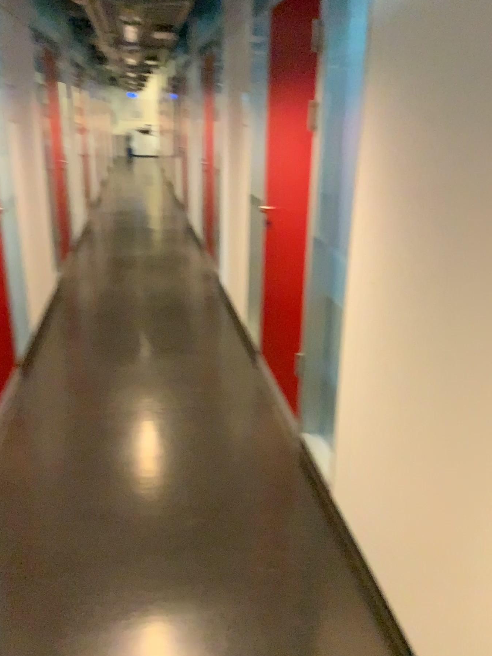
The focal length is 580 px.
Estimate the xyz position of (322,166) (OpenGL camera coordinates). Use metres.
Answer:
(0.33, 0.69, -2.46)

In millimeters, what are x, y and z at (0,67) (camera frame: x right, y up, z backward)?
(-1319, 1399, -3063)

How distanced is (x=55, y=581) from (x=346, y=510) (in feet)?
3.65

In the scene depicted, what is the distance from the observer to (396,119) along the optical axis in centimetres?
171

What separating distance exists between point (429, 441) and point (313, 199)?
4.25ft

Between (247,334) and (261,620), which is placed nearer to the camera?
(261,620)

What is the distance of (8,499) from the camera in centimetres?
248

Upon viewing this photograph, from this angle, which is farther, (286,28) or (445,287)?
(286,28)

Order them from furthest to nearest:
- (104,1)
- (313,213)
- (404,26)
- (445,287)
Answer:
(104,1), (313,213), (404,26), (445,287)

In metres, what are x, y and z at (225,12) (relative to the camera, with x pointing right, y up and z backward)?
(-0.16, 2.54, -4.61)

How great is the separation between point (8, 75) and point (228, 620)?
10.1 ft

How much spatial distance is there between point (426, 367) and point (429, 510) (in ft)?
1.29

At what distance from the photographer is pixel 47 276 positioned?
4907 millimetres

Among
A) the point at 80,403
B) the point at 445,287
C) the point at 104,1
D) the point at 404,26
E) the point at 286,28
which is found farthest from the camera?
the point at 104,1

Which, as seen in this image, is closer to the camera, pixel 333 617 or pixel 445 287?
pixel 445 287

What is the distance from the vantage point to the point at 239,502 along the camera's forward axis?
8.20 ft

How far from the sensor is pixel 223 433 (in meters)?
3.04

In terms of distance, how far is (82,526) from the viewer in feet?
7.63

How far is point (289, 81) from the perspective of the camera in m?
3.02

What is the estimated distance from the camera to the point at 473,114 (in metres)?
1.31

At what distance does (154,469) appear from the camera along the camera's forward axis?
272 centimetres

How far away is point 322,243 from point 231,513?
122cm

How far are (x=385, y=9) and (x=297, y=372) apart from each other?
1690 mm
